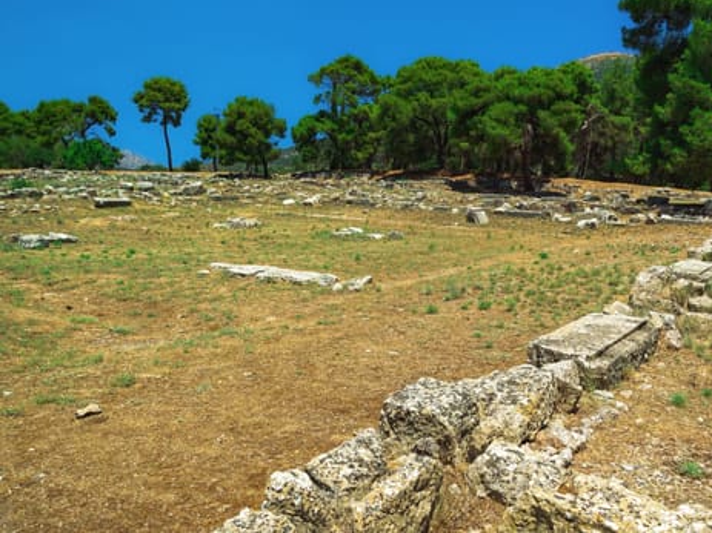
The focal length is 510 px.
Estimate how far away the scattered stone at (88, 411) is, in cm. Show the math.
Edges: (74, 415), (102, 408)
Physical size ~ 31.0 cm
Size in the image = sqrt((102 - 74)**2 + (415 - 408)**2) = 29 px
Distance = focal length * physical size / size in the image = 510 * 31.0 / 29 = 545.2 cm
